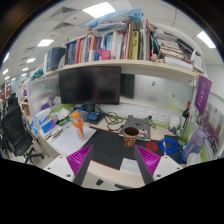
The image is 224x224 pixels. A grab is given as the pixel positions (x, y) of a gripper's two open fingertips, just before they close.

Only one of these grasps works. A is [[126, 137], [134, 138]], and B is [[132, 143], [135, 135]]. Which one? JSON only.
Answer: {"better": "B", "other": "too_narrow"}

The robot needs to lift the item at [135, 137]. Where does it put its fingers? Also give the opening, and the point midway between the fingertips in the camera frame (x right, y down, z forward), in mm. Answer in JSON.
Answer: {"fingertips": [[122, 137], [137, 140]], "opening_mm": 89, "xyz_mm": [98, 152, 464]}

